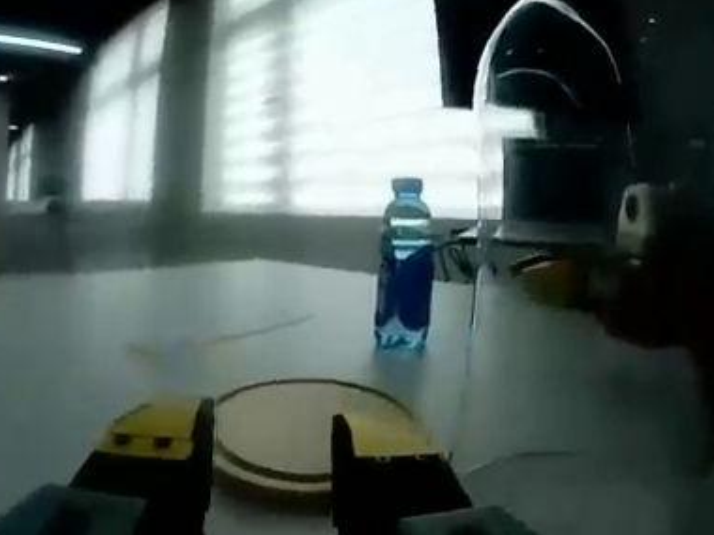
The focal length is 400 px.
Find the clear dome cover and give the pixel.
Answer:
[558,231]

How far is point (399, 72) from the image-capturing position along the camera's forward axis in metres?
1.549

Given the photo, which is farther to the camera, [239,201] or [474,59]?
[239,201]

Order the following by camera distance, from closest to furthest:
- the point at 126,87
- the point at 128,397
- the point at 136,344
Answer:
the point at 128,397 → the point at 136,344 → the point at 126,87

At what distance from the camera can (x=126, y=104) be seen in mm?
2926

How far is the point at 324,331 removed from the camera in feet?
1.914

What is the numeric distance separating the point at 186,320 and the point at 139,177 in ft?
8.993

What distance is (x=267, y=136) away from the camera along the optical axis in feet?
6.570

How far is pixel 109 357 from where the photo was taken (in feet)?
1.264

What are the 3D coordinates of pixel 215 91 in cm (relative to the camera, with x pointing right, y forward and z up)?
(-87.6, 222.6, 112.4)

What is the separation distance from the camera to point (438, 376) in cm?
42.0

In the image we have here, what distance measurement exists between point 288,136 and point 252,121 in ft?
0.989

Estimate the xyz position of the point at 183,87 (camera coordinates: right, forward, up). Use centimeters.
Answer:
(-120.9, 242.3, 128.9)

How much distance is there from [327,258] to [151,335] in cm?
136.8

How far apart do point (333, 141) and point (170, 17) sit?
215.2cm

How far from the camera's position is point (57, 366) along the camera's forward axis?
0.328 metres

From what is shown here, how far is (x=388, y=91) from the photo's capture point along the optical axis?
1.594m

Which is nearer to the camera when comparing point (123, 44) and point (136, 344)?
point (136, 344)
